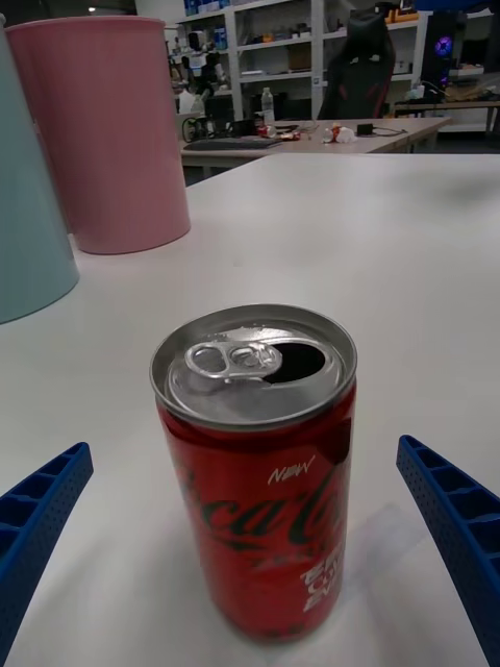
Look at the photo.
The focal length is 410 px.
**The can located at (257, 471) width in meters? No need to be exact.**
around 0.05 metres

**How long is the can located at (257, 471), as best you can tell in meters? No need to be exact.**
around 0.11 metres

